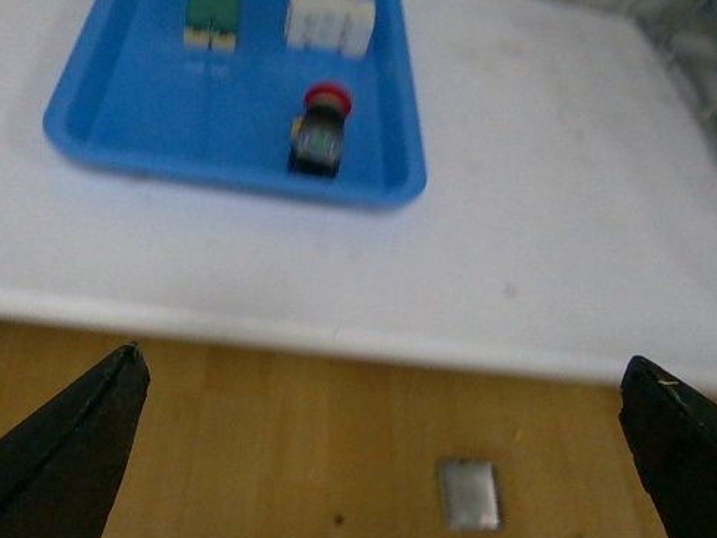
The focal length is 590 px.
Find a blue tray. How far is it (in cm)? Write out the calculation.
Location: (146, 103)
Edge pixels: (81, 35), (412, 83)
Span in the image = √((412 - 81)² + (83 - 35)²) = 334 px
Real span ≈ 26.7 cm
Distance = focal length · real span / span in the image = 590 · 26.7 / 334 = 47.2 cm
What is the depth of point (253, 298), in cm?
37.3
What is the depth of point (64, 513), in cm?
7.6
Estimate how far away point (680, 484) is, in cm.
8.3
